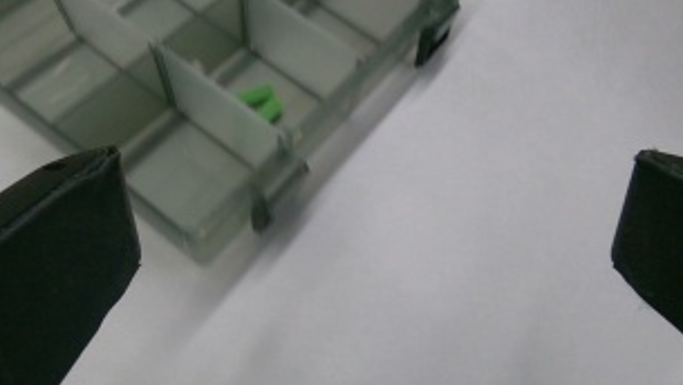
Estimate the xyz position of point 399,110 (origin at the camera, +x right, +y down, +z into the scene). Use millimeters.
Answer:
(28, -40, 238)

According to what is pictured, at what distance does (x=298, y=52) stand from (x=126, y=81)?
0.239 ft

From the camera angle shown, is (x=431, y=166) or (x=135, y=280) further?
(x=431, y=166)

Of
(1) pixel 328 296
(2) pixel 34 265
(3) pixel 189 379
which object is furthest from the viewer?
(1) pixel 328 296

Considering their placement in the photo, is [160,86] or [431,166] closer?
[160,86]

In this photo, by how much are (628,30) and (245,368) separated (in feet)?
0.93

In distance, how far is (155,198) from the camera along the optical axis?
0.656 feet

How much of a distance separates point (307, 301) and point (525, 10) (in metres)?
0.21

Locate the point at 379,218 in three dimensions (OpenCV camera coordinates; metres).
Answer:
(0.017, 0.011, 0.211)

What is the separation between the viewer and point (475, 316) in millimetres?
197

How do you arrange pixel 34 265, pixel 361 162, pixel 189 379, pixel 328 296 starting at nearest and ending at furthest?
pixel 34 265, pixel 189 379, pixel 328 296, pixel 361 162

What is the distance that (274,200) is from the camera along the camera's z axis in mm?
177

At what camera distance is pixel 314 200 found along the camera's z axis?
210 millimetres

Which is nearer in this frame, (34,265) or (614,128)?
(34,265)

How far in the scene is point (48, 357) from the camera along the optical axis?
6.3 centimetres

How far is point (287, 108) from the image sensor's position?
227 mm

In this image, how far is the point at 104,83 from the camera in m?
0.17

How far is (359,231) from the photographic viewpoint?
20.7 centimetres

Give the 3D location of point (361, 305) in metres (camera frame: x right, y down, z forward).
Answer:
(0.008, 0.045, 0.193)

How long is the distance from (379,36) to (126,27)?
0.391 ft

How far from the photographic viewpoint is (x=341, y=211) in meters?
0.21

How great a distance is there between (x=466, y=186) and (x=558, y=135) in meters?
0.06

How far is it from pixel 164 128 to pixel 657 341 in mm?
232
